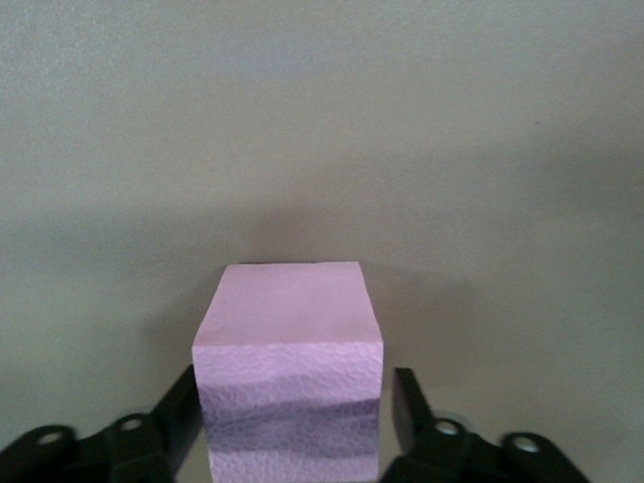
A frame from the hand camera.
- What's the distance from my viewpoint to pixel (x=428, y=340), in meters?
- 0.197 meters
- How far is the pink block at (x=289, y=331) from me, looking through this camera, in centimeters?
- 12.2 centimeters
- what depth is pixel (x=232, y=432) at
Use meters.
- 0.125 meters
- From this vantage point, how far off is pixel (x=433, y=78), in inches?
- 6.1 inches
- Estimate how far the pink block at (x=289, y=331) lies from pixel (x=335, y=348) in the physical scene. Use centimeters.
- 1.6 centimeters
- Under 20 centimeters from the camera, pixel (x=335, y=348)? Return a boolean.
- true
